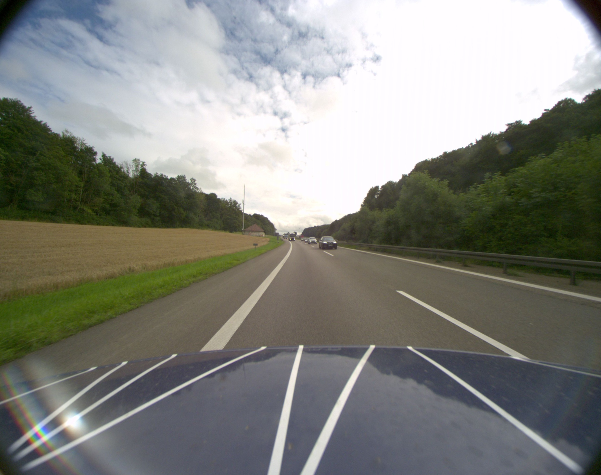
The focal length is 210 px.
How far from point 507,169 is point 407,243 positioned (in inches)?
2963

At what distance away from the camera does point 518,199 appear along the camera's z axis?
10891 mm

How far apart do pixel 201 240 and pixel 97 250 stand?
27.9 m

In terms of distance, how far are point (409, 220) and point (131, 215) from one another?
81199 mm

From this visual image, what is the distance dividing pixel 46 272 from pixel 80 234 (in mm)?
26489

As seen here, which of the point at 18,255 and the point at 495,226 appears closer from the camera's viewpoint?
the point at 495,226

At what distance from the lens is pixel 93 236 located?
3002 centimetres

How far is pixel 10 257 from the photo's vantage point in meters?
12.7

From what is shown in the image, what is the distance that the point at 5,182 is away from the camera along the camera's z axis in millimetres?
42999

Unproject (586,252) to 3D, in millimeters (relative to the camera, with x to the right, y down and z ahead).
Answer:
(10749, 466, 7949)

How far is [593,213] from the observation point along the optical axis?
7.80 meters

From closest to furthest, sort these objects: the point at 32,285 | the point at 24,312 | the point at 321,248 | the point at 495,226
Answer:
the point at 24,312
the point at 32,285
the point at 495,226
the point at 321,248

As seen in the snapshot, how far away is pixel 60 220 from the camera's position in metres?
49.8

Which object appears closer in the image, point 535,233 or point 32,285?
point 32,285

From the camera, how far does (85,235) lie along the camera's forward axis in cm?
2905

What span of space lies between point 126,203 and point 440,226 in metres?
91.0

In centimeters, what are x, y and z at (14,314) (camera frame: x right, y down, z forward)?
(-772, 200, 567)

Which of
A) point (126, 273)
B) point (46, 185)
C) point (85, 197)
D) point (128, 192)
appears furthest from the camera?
point (128, 192)

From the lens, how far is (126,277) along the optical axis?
1197cm

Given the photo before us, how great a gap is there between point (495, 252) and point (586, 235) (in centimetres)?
284

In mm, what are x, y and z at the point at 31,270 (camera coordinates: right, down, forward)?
(-13639, 1553, 10637)

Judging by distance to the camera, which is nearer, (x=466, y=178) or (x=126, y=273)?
(x=126, y=273)

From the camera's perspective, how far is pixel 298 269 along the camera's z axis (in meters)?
11.1
